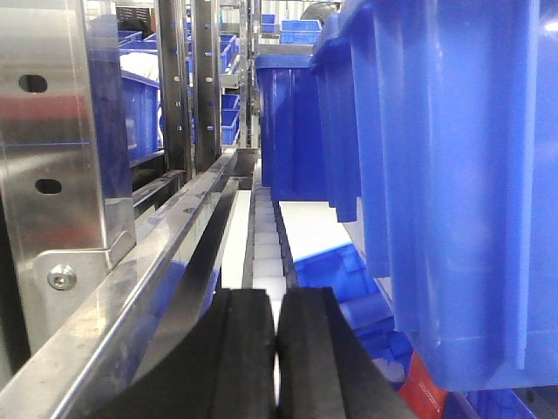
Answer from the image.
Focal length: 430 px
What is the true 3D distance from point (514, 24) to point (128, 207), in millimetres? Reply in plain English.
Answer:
Just about 220 millimetres.
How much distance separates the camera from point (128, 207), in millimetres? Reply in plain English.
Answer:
The camera is 270 millimetres from point (128, 207).
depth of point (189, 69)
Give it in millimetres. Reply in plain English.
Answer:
It's roughly 915 millimetres from the lens.
